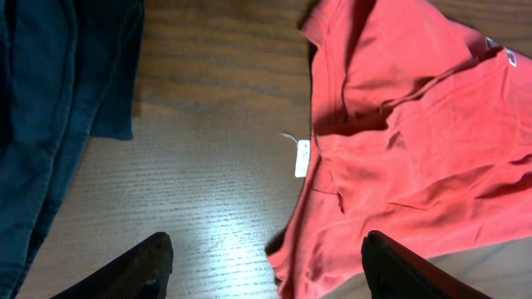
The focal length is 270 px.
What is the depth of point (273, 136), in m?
0.22
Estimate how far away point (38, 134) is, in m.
0.12
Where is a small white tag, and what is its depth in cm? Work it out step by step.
Pixel: (303, 144)
Edges: (301, 176), (304, 139)
Size in pixels = √((304 - 301)² + (176 - 139)²) = 37 px
Actual size ≈ 3.3 cm
Depth = focal length × actual size / size in pixels = 270 × 3.3 / 37 = 24.1 cm
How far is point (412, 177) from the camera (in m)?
0.27
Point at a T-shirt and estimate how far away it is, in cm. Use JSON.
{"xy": [420, 174], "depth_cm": 27.0}
